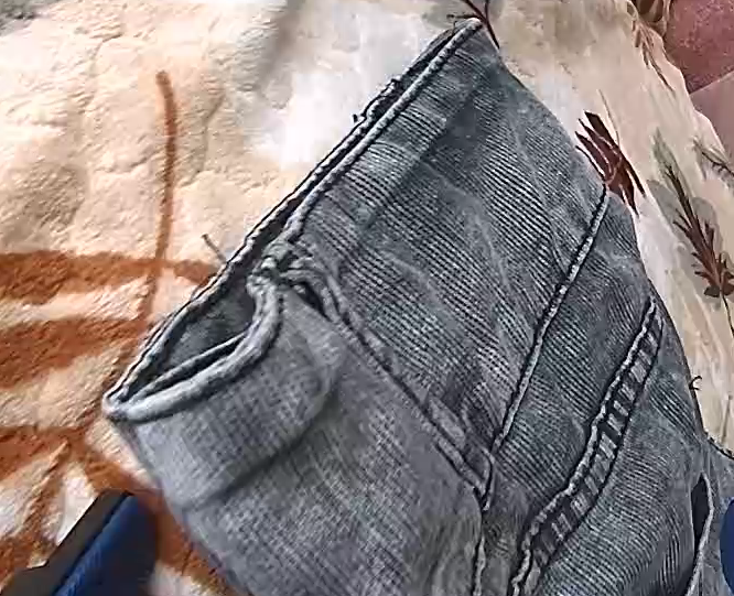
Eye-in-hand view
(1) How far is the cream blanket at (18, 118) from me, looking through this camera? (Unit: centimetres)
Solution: Close to 11.9 centimetres.
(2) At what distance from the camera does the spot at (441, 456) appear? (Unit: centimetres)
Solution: Its depth is about 12.4 centimetres.
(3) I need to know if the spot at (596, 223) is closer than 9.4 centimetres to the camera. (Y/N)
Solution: N
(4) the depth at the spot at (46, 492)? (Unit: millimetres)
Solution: About 108 millimetres.
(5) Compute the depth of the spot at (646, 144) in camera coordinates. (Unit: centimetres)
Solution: It's about 40.4 centimetres away.
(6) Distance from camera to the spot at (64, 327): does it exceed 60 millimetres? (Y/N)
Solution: Y
